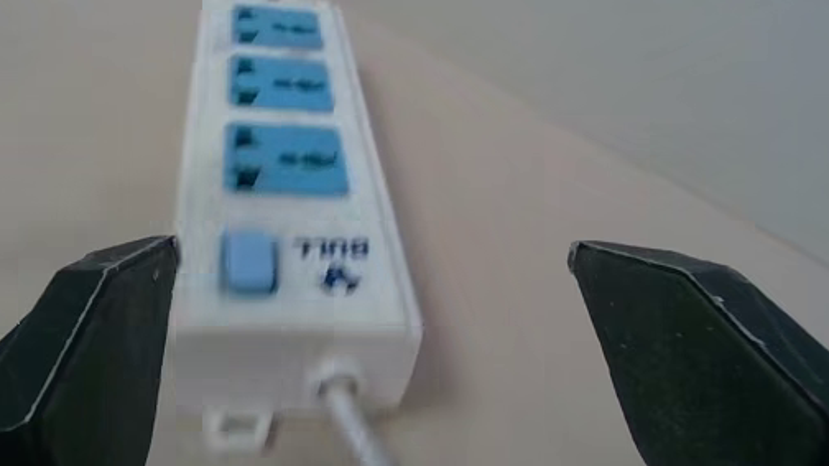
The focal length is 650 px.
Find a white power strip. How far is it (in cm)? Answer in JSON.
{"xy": [295, 293], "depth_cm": 16.2}
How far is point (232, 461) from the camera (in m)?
0.168
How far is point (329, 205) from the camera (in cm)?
19.0
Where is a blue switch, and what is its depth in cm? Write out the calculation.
Pixel: (247, 251)
Edges: (222, 263), (277, 263)
Size in pixels = 277 - 222 = 55 px
Real size: about 1.4 cm
Depth = focal length * real size / size in pixels = 650 * 1.4 / 55 = 16.5 cm
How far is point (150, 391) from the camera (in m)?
0.087
